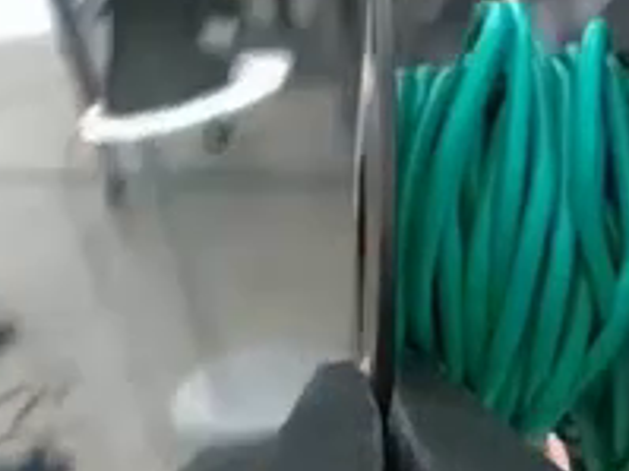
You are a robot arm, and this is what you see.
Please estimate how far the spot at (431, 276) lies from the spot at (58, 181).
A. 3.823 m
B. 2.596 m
A
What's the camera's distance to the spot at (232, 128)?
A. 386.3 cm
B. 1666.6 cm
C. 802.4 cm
A
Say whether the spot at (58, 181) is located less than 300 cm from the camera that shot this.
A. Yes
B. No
B
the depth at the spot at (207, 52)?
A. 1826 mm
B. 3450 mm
A
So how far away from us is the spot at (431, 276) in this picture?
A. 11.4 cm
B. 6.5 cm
A
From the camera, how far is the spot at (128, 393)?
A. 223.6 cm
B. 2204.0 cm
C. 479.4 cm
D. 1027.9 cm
A
